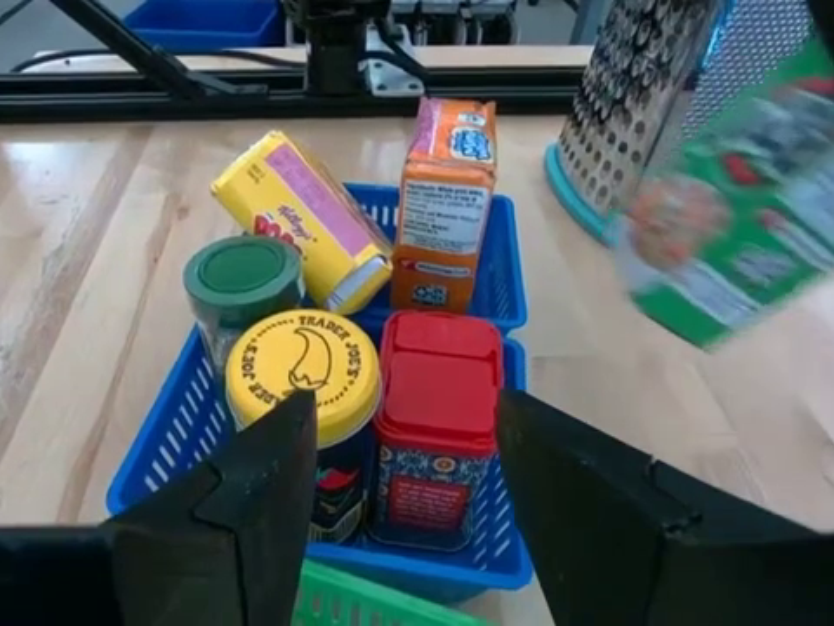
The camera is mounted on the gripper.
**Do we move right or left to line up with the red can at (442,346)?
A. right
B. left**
A

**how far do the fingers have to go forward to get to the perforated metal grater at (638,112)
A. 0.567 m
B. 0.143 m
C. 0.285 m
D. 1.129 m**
C

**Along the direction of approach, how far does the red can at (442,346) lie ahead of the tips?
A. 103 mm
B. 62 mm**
A

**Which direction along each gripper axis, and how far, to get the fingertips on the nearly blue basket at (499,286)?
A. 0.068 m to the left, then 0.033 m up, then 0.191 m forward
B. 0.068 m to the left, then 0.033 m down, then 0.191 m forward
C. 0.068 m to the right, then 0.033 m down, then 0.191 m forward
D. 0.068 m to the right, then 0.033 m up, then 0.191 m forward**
C

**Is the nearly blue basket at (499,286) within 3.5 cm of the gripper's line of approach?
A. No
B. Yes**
A

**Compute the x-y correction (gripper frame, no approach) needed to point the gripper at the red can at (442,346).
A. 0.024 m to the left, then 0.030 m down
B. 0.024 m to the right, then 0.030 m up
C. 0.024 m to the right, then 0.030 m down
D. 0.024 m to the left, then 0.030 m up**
C

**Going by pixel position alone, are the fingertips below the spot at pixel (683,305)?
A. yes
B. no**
A

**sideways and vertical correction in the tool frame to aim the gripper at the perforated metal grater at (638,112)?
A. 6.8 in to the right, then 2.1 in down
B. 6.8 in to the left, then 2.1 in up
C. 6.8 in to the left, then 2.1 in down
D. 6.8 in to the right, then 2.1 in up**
D

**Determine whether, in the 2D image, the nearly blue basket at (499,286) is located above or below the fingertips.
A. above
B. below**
A

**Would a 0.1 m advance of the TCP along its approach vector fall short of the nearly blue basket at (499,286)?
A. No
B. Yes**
B

